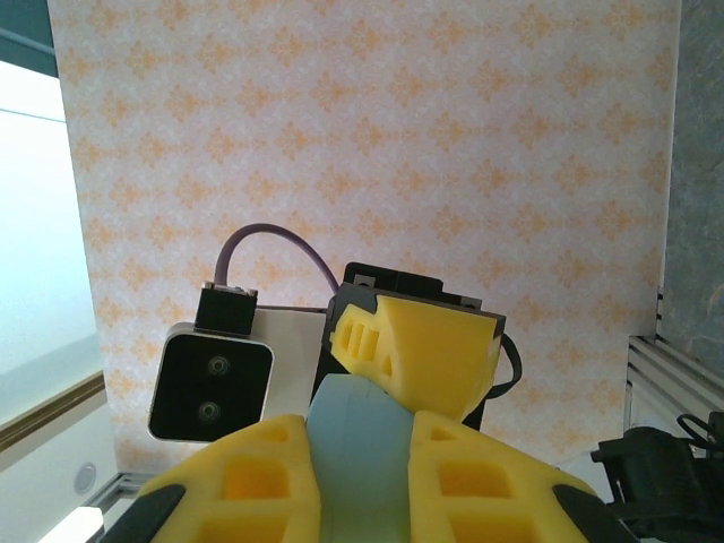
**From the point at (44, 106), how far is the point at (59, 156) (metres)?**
Looks like 0.22 m.

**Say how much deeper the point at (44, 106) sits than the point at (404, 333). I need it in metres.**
It's 1.84 m deeper.

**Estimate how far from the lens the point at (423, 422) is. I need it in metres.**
Estimated at 0.08 m.

